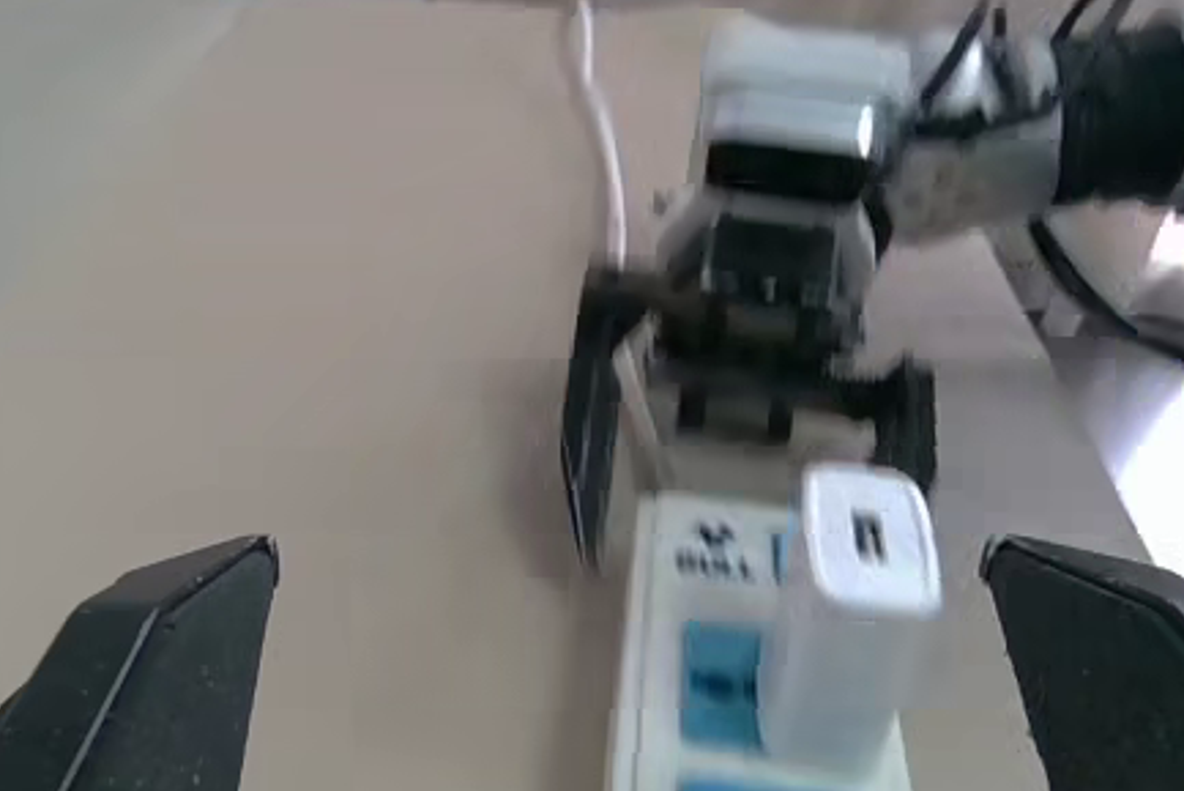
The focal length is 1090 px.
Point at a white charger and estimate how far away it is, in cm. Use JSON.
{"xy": [862, 592], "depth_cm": 18.5}
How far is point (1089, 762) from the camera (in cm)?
8.6
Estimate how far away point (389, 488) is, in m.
0.323
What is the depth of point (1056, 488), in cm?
34.3
